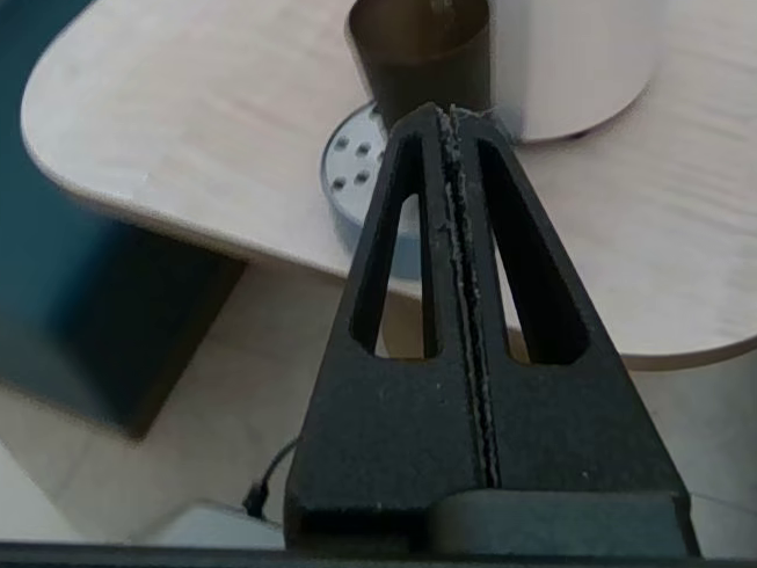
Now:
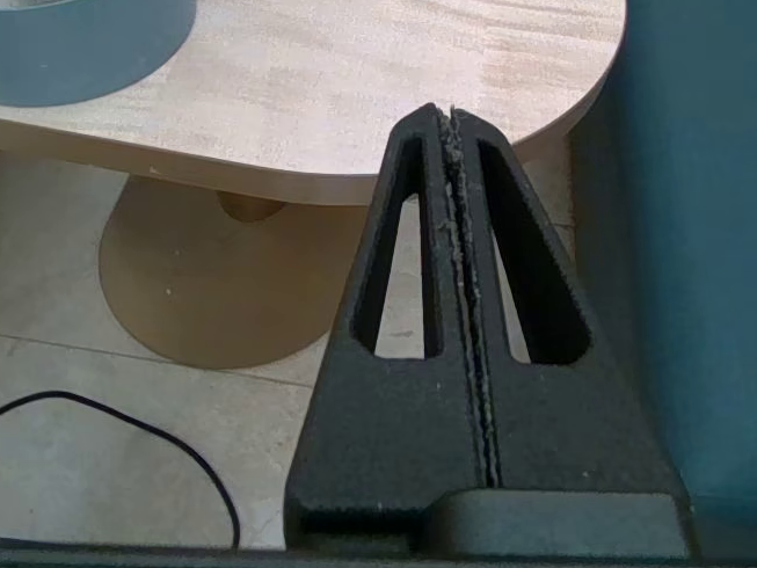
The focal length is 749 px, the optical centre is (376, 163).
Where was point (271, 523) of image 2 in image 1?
hidden
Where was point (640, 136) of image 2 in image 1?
out of view
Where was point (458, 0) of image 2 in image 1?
[710, 209]
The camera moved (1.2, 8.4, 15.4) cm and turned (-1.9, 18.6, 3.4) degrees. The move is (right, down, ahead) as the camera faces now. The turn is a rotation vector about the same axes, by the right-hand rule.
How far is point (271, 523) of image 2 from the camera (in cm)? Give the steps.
In image 1: hidden, so can't triangulate
Depth ≈ 87.0 cm
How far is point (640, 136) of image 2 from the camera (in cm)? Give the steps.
In image 1: out of view, so can't triangulate
Depth ≈ 74.7 cm
